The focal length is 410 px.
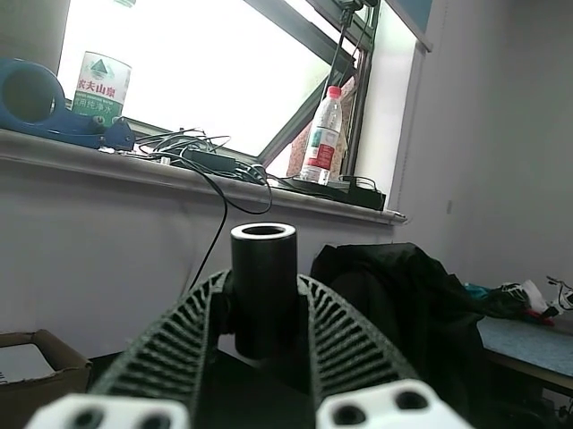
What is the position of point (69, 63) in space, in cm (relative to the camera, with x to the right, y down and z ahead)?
(-33.5, -22.9, 64.4)

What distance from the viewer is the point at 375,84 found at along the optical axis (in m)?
1.280

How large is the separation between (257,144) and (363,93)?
1.446 feet

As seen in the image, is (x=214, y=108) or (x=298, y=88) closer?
(x=214, y=108)

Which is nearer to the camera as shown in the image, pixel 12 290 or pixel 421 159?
pixel 12 290

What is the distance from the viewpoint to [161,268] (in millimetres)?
628

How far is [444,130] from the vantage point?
1.482 metres

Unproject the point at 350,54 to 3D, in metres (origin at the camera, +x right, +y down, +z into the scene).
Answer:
(0.201, -0.454, 1.199)

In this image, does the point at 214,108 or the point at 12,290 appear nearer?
the point at 12,290

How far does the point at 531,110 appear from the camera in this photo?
1.824m

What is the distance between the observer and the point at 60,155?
0.487 m

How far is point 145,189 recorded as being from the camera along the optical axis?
59.0cm

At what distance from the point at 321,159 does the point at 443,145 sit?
73.8cm

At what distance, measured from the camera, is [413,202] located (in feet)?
4.409

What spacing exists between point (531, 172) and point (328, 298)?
202.9 cm

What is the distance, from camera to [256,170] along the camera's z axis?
0.772 metres

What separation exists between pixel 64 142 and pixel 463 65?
4.908 feet

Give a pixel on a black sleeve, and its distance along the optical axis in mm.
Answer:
(263, 259), 115 mm
